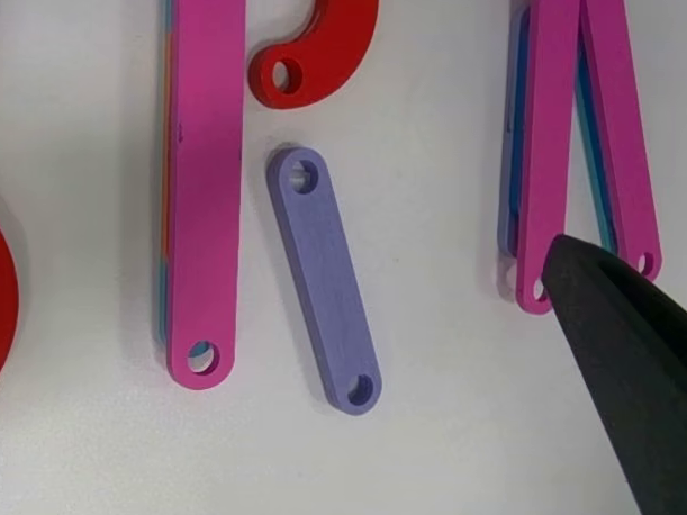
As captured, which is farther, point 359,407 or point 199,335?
point 359,407

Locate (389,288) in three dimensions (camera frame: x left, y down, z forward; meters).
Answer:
(-0.014, 0.011, 0.247)

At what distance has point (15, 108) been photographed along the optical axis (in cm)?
17.0

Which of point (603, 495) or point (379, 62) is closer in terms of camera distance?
point (379, 62)

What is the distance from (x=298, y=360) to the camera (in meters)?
0.229

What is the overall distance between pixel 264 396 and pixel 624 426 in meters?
0.133

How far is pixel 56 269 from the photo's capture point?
18.0 cm

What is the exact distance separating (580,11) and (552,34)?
0.020 meters

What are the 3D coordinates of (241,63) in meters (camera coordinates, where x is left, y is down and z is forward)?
(0.028, -0.052, 0.195)

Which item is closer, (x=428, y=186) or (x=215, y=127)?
(x=215, y=127)

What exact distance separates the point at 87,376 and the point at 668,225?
0.255 meters

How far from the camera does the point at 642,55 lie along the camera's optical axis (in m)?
0.313

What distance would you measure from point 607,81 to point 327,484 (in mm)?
176

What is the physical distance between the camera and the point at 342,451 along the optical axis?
0.242 metres

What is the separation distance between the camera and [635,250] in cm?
30.8

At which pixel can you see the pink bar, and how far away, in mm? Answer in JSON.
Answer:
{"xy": [205, 137], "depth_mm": 192}

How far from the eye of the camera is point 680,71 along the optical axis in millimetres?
328

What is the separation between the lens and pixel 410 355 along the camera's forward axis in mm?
256
